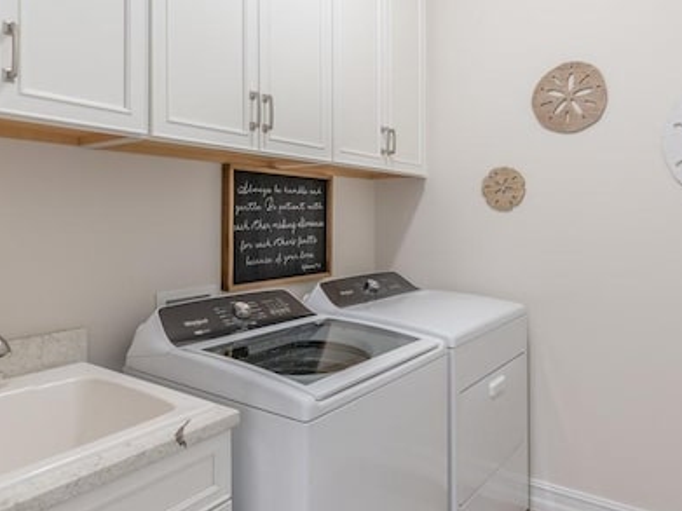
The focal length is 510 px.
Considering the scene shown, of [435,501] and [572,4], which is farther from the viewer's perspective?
[572,4]

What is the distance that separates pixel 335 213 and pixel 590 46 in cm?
131

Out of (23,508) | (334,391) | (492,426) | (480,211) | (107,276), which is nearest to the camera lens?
(23,508)

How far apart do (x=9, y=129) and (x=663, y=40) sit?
7.24ft

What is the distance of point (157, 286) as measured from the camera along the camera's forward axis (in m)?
1.69

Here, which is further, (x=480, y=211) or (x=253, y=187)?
(x=480, y=211)

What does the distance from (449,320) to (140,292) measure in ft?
3.42

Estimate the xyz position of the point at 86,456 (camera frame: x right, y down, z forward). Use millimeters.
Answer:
(-430, 335, 901)

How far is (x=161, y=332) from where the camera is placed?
1466 mm

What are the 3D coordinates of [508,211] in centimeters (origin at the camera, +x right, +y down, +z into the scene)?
(76, -20, 231)

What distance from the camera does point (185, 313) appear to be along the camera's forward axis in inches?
60.6

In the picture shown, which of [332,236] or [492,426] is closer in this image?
[492,426]

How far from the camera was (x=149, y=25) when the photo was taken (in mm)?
1208

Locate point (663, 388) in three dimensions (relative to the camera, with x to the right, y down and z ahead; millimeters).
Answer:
(1248, 505, 2021)

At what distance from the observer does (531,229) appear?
2.26m

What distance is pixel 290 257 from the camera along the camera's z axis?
86.0 inches

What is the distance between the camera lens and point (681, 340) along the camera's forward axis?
1968 millimetres

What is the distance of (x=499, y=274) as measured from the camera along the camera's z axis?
236 centimetres

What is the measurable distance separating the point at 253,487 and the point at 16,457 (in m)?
0.55

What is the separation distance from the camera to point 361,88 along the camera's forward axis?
1.97 m

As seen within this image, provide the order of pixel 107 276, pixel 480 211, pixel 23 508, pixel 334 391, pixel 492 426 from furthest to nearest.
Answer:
pixel 480 211
pixel 492 426
pixel 107 276
pixel 334 391
pixel 23 508

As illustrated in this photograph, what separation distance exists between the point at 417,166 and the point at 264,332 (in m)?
1.19

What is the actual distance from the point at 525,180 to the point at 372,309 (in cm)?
91
